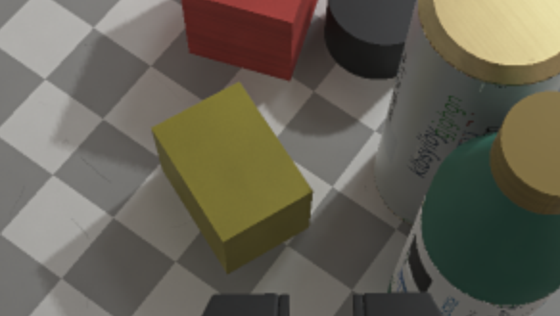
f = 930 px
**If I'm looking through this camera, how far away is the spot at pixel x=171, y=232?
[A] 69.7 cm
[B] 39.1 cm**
B

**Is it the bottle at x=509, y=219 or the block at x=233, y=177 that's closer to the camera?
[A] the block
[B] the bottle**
B

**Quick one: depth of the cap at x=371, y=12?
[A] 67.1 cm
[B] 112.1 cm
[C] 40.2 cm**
C

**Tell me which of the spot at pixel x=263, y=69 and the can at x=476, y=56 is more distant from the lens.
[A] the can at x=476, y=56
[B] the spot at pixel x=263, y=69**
B

